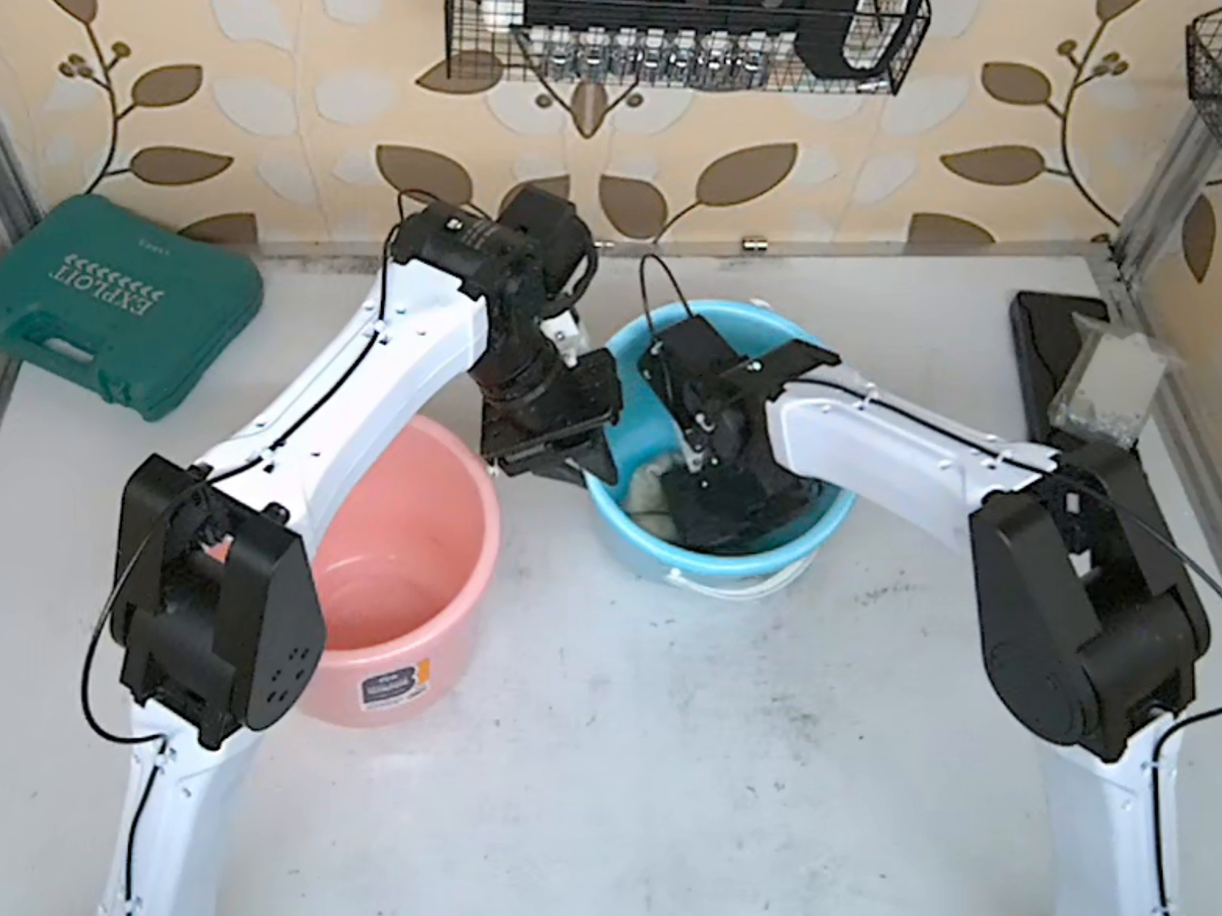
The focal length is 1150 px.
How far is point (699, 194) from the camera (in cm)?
120.9
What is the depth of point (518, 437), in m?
0.792
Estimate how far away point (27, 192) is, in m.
1.197
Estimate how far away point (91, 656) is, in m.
0.491
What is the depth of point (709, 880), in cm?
83.0
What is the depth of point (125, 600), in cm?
57.0
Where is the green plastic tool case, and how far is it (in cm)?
(136, 301), 111.6 cm
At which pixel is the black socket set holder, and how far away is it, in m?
(650, 13), 0.857 m
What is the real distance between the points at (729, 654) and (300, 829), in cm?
36.3
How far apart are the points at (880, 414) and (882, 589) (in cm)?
36.1
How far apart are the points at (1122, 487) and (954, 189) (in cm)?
70.1
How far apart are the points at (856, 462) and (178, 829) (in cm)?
41.9
